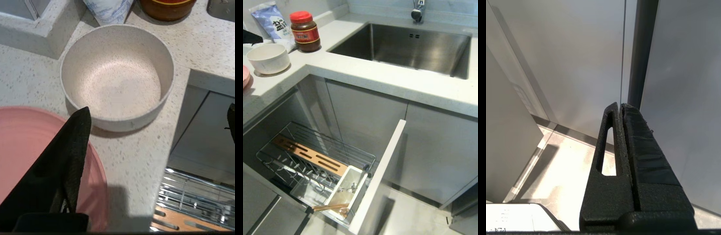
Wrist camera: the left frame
I'm trying to tell which is farther from the camera, point column 9, row 104 or point column 96, row 178.

point column 9, row 104

Find the depth of point column 29, row 109. In millimetres, please. Digits only.

248

Work out how far point column 100, row 120 is from the camera's viewpoint. In millimetres, please. Digits only.

213

Tell me the distance from the camera to point column 94, row 192. In millimetres, please. Digits only.

212

